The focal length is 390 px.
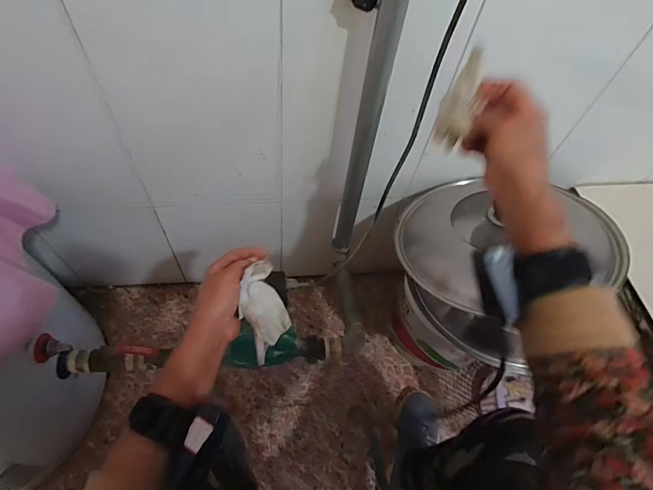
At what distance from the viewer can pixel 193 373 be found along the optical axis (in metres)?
0.394

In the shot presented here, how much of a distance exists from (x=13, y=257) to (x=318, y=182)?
1.667 ft

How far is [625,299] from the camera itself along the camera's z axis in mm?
724

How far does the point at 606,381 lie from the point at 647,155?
0.699m

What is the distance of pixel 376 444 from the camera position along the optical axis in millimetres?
852

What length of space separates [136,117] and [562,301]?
59.5 cm

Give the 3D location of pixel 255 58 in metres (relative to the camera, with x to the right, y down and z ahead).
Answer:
(-0.097, -0.252, 0.525)

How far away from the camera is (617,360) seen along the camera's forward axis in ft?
1.056

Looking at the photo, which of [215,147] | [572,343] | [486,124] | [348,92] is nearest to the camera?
[572,343]

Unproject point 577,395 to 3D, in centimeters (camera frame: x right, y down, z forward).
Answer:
(19.5, 11.8, 32.3)

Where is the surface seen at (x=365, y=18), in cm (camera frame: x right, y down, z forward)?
(4.7, -28.4, 49.8)

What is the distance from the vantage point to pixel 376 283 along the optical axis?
0.997 m

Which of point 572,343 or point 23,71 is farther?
point 23,71

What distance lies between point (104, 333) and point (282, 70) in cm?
77.7

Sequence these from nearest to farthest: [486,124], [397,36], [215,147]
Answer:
[486,124] → [397,36] → [215,147]

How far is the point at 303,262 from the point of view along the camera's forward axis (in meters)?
1.019

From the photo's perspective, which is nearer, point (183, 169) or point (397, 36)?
point (397, 36)

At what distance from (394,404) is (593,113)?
0.726 metres

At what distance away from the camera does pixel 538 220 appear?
1.175 ft

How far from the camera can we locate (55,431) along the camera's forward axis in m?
0.681

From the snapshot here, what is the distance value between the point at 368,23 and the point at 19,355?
0.683 metres

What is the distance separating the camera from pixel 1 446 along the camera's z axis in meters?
0.548

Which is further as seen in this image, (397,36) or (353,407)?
(353,407)
